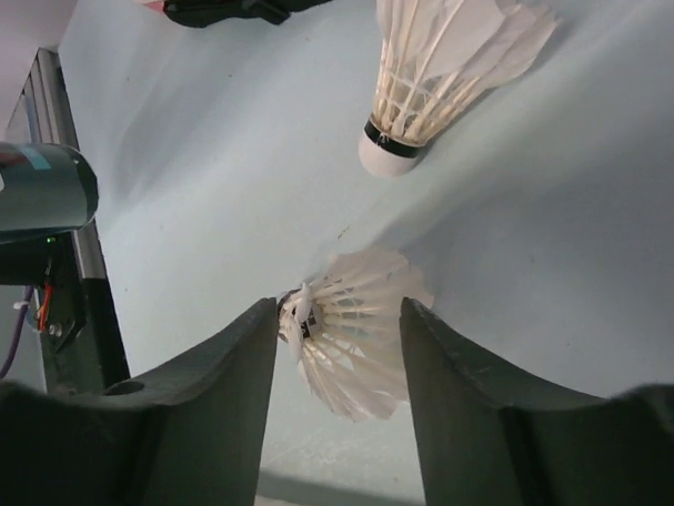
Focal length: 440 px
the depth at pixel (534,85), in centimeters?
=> About 16.3 centimeters.
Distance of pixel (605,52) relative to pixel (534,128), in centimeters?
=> About 3.2 centimeters.
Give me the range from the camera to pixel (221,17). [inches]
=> About 11.6 inches.
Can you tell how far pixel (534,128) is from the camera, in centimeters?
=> About 16.2 centimeters.
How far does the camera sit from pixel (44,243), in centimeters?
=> About 43.1 centimeters.
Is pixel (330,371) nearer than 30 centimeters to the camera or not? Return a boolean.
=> True
